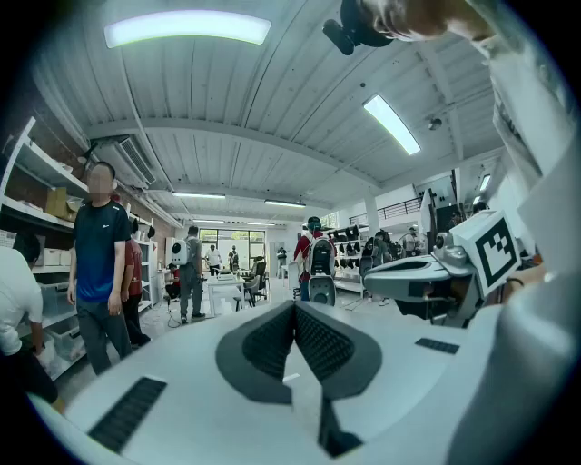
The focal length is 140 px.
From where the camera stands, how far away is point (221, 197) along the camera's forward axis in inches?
112.74

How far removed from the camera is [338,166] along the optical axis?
2.254 metres

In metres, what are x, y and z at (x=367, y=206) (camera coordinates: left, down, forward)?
(-2.107, -0.704, 3.378)

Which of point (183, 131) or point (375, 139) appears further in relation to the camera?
point (375, 139)

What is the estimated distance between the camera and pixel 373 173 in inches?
106.69

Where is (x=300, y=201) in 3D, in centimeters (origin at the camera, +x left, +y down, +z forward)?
(-32.7, -95.5, 407.7)

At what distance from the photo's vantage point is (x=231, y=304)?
292.3cm

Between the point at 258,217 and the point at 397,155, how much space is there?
13.970 feet

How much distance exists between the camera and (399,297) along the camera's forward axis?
0.412 ft

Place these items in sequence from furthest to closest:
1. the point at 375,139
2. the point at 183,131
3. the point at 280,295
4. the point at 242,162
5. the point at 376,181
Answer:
the point at 280,295, the point at 376,181, the point at 242,162, the point at 375,139, the point at 183,131

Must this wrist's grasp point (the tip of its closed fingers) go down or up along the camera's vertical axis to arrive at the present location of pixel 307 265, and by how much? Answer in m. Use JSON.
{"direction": "down", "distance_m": 0.315}

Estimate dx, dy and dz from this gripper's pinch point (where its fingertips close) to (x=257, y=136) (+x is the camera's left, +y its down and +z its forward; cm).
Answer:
(43.9, -135.4, 149.7)

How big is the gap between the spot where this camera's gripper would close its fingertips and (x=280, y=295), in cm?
399.0

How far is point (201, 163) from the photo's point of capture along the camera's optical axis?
2162 millimetres

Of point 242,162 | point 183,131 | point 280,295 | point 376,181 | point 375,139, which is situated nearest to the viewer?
point 183,131

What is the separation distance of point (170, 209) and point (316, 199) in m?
4.975

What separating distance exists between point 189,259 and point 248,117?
2299 millimetres

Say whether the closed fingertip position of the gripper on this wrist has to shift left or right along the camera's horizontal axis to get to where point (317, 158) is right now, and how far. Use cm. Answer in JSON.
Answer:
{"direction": "right", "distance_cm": 44.6}

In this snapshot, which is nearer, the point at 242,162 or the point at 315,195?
the point at 242,162

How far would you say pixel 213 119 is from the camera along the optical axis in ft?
4.399

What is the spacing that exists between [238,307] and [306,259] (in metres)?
1.964

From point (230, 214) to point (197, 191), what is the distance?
167.9cm

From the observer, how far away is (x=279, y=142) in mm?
1749

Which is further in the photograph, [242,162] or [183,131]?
[242,162]

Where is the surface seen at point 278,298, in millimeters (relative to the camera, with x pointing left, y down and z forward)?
(294, 1763, 3448)

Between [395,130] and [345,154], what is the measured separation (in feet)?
3.757

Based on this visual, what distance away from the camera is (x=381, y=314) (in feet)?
6.324
